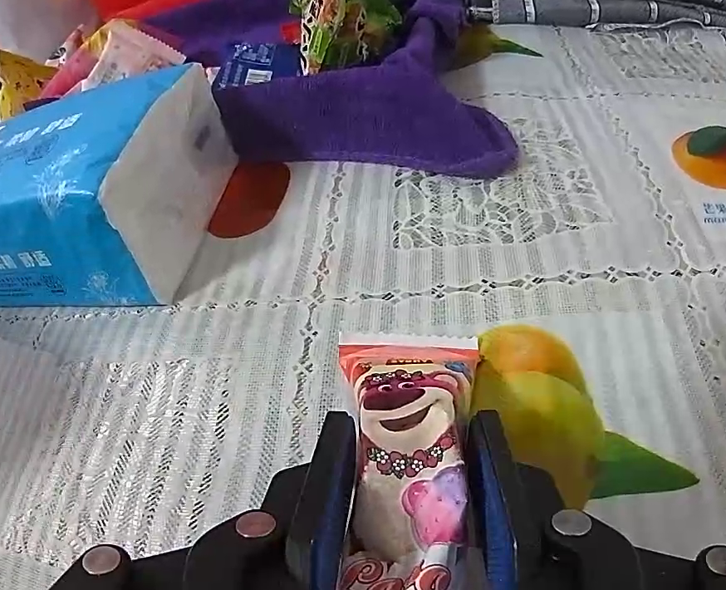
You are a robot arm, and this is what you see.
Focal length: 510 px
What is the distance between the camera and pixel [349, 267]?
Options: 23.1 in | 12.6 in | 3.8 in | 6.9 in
6.9 in

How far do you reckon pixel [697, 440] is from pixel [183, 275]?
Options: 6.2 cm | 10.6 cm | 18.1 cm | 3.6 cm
18.1 cm

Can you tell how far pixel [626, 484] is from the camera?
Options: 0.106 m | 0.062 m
0.106 m

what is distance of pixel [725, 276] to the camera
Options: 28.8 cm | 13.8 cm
13.8 cm

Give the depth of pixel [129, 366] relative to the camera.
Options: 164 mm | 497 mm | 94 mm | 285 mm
164 mm

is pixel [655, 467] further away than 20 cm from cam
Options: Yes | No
No

